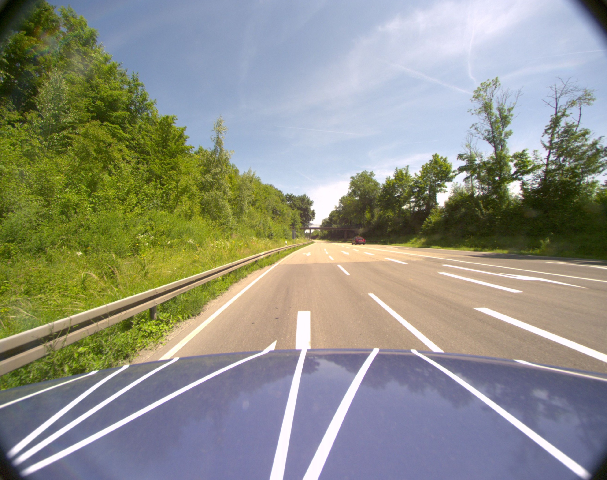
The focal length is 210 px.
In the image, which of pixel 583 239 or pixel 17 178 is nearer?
pixel 17 178

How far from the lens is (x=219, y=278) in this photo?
653cm

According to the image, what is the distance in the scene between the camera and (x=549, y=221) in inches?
676

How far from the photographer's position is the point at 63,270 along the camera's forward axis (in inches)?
231

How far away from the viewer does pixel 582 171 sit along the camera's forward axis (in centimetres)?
1646

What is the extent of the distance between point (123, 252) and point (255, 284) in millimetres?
4684

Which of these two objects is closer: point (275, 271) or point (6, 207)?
point (6, 207)

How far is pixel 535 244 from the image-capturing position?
17.4m

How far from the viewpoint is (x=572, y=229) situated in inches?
629

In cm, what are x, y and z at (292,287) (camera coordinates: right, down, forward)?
(-41, 153, 720)

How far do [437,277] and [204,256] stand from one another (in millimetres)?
11707

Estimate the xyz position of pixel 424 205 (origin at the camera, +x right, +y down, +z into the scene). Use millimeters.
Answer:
(20522, -6232, 36417)

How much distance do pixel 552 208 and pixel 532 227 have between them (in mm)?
1922

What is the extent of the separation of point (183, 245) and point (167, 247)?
1.94 metres

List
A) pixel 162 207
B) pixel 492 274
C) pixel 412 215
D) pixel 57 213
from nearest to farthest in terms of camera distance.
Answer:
pixel 57 213 < pixel 492 274 < pixel 162 207 < pixel 412 215

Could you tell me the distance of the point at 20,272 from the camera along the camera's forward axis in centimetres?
511

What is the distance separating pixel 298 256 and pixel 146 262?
39.0 feet

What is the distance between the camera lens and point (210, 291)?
5.91 m

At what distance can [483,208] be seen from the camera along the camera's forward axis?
23.5m

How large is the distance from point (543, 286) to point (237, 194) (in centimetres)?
2697

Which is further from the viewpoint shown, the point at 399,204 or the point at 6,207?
the point at 399,204

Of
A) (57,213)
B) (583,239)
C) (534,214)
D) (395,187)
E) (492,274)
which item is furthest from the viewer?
(395,187)

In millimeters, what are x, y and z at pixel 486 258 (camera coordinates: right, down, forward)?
(11415, 1000, 13404)
